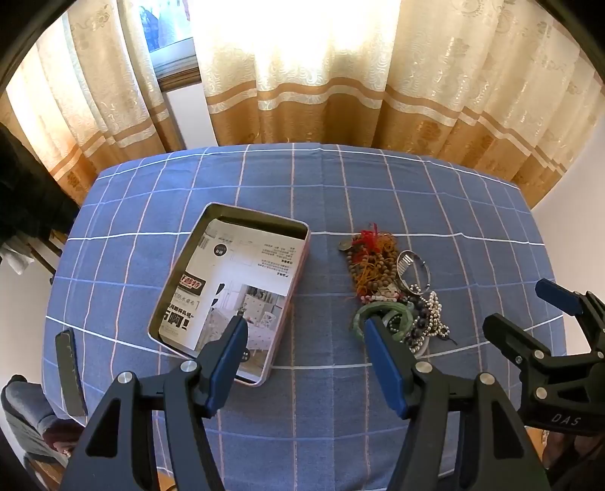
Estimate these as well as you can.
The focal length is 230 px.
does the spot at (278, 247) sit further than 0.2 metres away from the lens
yes

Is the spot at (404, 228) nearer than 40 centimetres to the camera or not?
yes

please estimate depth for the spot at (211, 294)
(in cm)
28.8 centimetres

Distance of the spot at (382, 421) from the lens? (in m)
0.222 metres

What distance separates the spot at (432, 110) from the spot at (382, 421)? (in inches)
33.2 inches

